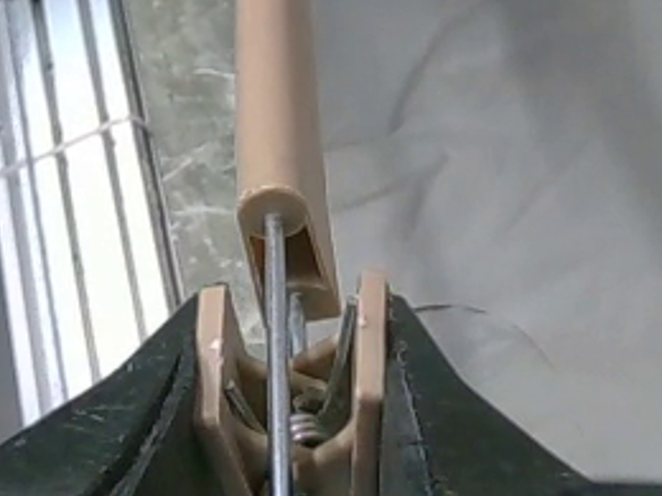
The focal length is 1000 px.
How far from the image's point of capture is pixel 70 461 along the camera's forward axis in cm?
8.6

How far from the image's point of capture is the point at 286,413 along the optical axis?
12.7 centimetres

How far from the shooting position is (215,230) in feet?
1.559

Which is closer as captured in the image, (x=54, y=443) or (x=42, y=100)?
(x=54, y=443)

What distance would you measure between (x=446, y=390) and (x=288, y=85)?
6.4cm

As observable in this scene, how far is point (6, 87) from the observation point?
543 millimetres

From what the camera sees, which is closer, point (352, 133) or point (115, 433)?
point (115, 433)

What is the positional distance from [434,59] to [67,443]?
379 mm

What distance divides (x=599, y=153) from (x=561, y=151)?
16 mm

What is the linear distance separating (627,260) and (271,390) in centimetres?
29.9

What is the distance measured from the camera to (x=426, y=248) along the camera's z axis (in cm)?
43.1

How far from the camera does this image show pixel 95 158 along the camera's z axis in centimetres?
51.0

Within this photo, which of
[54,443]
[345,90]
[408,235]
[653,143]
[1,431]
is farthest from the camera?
[1,431]

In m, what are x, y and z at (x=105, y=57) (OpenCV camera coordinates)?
(-0.119, -0.101, 0.523)

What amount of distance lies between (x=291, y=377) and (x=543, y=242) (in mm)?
293

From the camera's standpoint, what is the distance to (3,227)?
1.711 ft

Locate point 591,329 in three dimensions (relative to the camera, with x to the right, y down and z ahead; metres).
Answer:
(0.103, 0.032, 0.399)

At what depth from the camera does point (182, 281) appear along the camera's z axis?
477 mm

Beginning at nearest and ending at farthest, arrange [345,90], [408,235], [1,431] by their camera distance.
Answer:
[408,235], [345,90], [1,431]

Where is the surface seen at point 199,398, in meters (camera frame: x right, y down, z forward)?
(-0.015, 0.017, 0.117)

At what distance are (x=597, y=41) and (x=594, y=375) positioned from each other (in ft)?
0.462

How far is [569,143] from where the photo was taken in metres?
0.417
